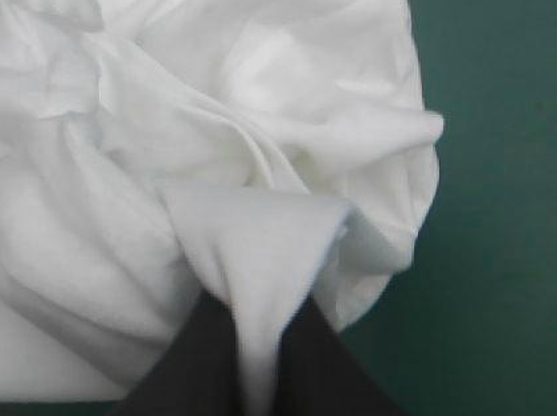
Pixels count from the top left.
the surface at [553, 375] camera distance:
0.22 meters.
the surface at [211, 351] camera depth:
0.09 meters.
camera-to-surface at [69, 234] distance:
0.12 meters.
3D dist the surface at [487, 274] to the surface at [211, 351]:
0.15 meters.
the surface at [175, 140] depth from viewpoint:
0.16 meters.
